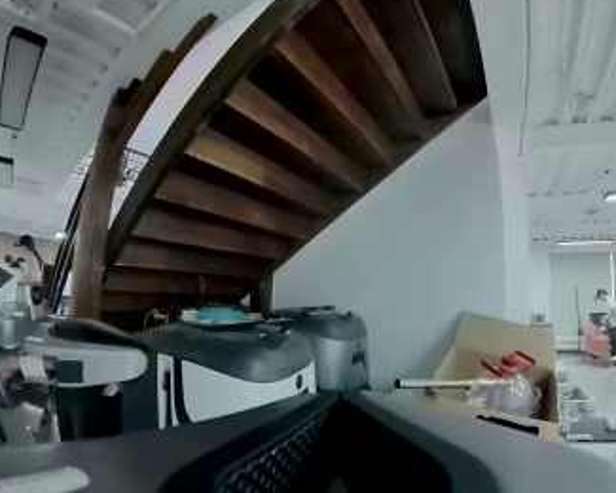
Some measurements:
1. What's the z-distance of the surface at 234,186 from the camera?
157.4cm
